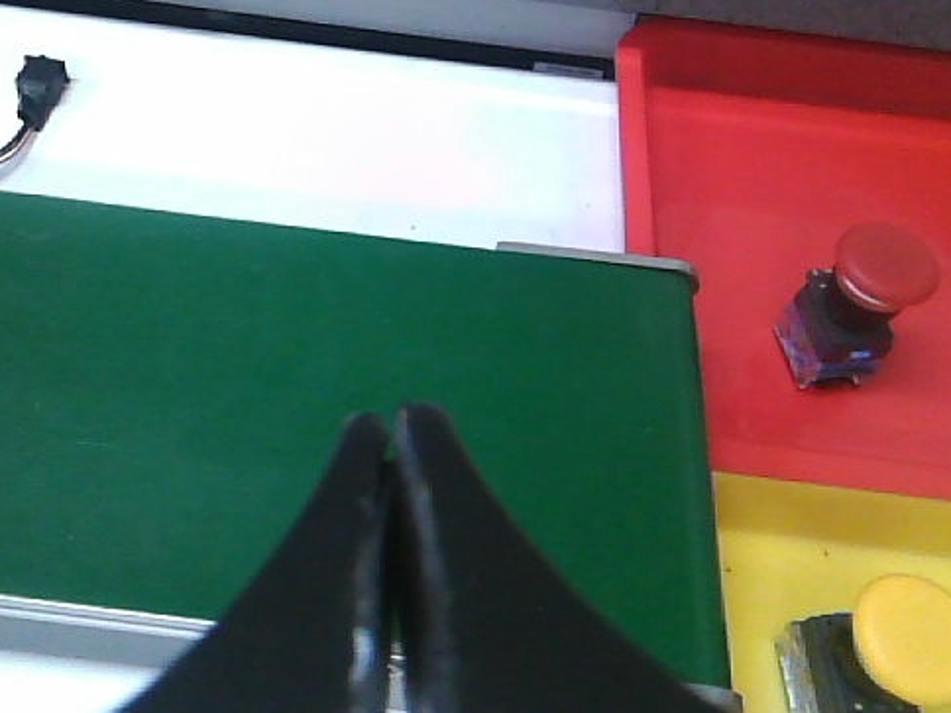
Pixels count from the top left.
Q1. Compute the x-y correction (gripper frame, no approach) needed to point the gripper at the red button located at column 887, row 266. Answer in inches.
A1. Right: 7.3 in and down: 2.9 in

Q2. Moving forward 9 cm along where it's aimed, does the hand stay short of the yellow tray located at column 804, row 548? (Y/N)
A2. Y

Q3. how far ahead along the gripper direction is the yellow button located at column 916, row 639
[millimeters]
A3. 130 mm

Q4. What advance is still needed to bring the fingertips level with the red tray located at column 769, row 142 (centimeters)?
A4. 39.8 cm

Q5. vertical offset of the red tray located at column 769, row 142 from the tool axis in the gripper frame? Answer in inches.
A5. Down: 2.7 in

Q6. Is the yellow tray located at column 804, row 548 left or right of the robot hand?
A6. Right

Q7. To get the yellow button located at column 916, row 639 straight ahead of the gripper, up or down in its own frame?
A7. Down

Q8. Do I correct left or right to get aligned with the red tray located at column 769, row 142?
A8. Right

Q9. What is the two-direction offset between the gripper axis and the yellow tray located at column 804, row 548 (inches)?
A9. Right: 6.3 in and down: 7.2 in

